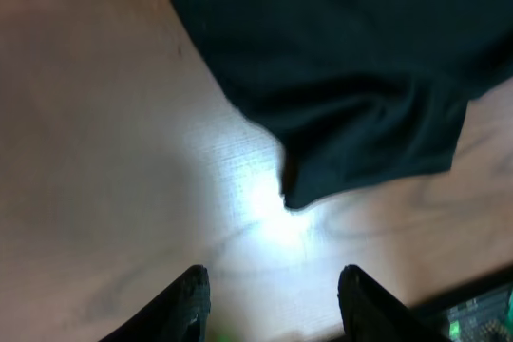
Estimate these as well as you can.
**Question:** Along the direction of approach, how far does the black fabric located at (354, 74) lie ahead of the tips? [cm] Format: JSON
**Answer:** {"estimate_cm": 16.2}

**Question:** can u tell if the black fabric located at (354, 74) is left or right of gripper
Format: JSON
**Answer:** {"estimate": "right"}

